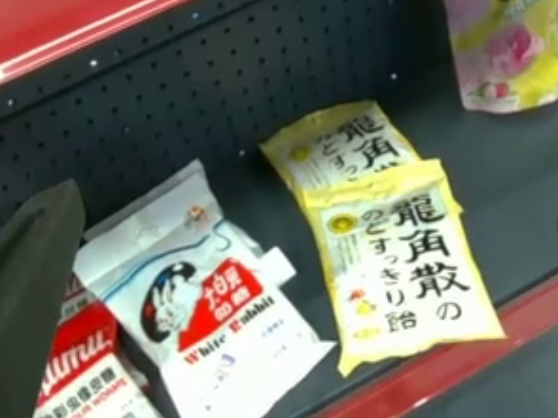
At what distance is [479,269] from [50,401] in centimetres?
37.2

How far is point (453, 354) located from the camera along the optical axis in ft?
1.645

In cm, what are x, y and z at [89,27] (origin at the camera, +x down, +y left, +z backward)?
(-5.2, 5.5, -18.2)

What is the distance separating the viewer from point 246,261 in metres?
0.534

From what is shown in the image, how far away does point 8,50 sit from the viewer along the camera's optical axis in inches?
6.96

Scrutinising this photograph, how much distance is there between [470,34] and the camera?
0.605 metres

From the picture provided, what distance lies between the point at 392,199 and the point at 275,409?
218 millimetres

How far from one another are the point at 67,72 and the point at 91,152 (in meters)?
0.085

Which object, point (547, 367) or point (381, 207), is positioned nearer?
point (381, 207)

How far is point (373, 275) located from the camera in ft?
1.717

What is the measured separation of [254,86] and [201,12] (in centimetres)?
9.9

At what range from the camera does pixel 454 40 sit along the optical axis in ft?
2.019

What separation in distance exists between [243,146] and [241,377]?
10.51 inches

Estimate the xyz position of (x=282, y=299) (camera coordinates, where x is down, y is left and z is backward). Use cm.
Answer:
(7.7, -0.3, -52.0)

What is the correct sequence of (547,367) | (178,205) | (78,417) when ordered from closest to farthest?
1. (78,417)
2. (178,205)
3. (547,367)

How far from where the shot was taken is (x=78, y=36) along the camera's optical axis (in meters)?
0.182

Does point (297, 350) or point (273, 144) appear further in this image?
point (273, 144)

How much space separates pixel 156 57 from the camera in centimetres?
55.5

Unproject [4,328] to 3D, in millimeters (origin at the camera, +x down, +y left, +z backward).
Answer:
(18, 40, -90)

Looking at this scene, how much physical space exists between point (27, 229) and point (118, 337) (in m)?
0.432

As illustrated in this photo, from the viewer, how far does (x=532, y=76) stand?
2.019ft

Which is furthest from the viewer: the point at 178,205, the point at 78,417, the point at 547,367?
the point at 547,367

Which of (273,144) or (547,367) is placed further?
(547,367)
